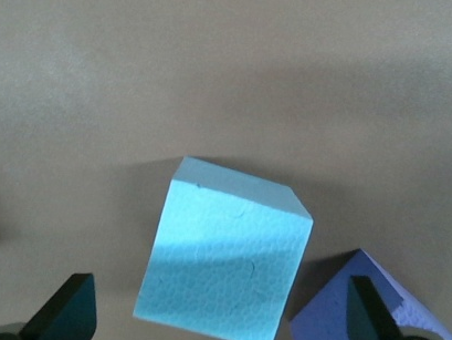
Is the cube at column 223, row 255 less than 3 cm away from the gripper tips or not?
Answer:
Yes
